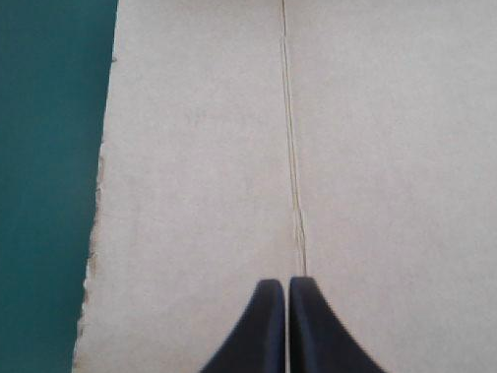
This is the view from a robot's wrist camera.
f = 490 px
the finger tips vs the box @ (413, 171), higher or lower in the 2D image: Lower.
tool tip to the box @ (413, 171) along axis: 13.5 cm.
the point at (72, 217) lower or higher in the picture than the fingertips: Higher.
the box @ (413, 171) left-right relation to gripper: Right.
